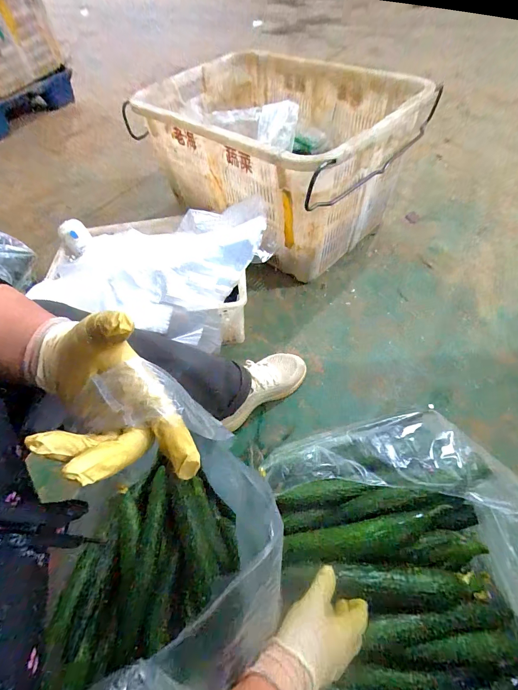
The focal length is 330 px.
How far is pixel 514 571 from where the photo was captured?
16.93 inches

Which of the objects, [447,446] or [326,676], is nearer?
[326,676]

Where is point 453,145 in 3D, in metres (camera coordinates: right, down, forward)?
(0.843, -0.869, 1.424)

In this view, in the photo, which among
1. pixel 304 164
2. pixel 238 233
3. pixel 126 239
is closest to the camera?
pixel 304 164

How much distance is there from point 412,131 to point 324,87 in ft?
0.850

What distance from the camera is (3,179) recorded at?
4.870 feet

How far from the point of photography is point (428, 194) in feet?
3.632

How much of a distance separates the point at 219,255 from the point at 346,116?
0.712m

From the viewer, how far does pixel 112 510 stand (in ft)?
1.667

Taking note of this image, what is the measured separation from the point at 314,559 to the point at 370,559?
0.075 metres

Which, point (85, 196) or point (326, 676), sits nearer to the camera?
point (326, 676)

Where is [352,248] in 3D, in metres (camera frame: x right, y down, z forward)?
(0.281, -0.291, 0.984)

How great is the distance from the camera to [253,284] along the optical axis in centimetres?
98.2

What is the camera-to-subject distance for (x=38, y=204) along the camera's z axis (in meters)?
1.451

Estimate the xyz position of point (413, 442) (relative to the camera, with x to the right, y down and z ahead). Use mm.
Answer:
(228, 144, 484)

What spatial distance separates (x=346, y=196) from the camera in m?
0.758

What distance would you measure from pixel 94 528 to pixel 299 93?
127.1cm

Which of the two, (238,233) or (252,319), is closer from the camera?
(238,233)

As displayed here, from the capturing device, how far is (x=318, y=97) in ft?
2.877

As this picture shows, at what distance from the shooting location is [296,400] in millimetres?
721

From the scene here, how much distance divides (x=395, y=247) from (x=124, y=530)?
97.8cm

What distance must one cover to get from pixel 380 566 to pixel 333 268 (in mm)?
721

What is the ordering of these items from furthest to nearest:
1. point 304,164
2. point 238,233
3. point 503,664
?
point 238,233
point 304,164
point 503,664
